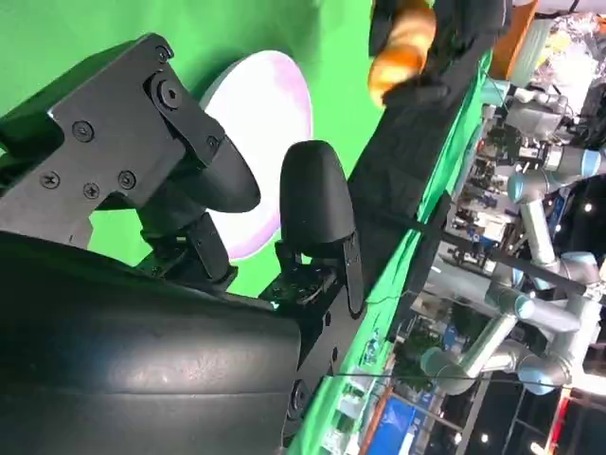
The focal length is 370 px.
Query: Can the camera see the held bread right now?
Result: yes
